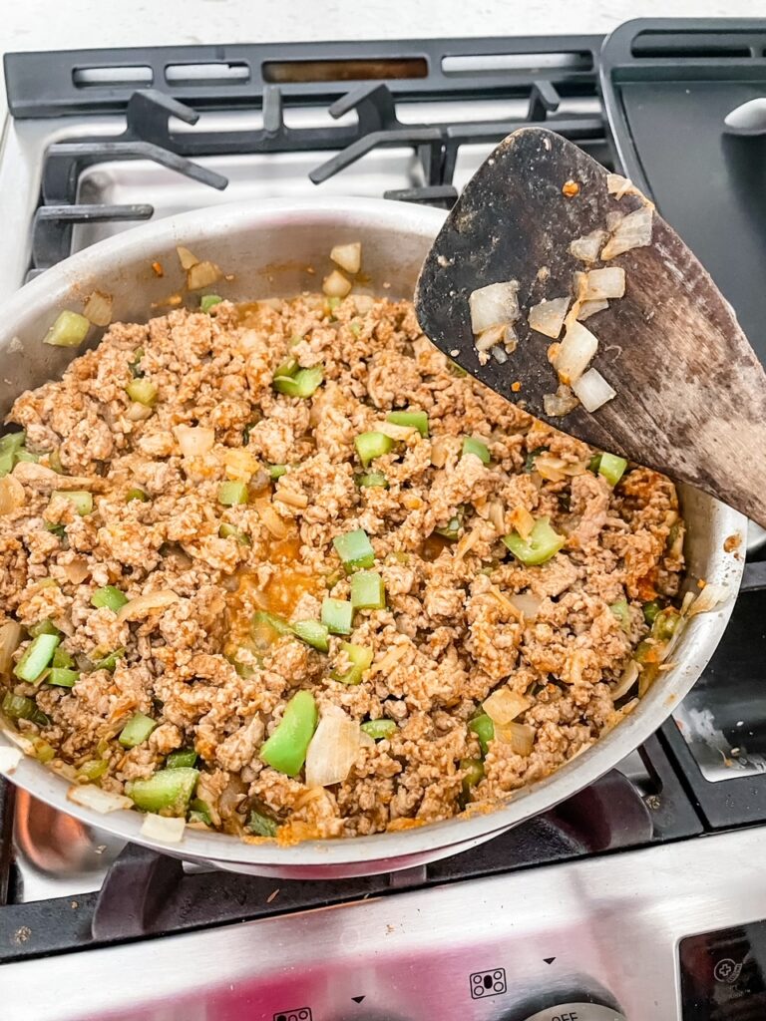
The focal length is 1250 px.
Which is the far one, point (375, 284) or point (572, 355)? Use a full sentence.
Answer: When point (375, 284) and point (572, 355) are compared by camera distance, the farther is point (375, 284).
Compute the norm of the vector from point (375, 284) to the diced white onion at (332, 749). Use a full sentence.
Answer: As the crow flies, point (375, 284) to the diced white onion at (332, 749) is 239 millimetres.
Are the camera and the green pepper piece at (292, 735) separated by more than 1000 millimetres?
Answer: No
